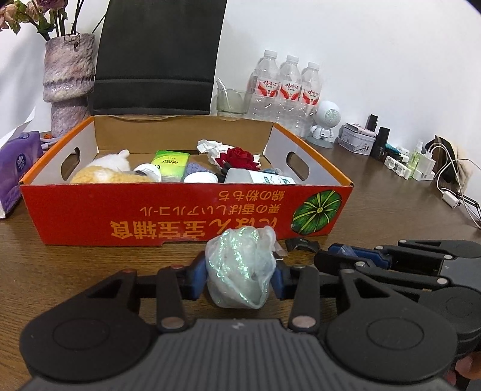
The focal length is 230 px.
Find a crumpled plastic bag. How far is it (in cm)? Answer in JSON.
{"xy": [242, 268], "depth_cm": 12.7}
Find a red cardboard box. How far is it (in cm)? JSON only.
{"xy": [186, 210], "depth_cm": 18.0}
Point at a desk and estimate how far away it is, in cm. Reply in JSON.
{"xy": [75, 270], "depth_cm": 15.4}
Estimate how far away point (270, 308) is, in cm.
16.6
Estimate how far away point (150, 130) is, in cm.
34.5
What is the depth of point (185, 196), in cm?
17.2
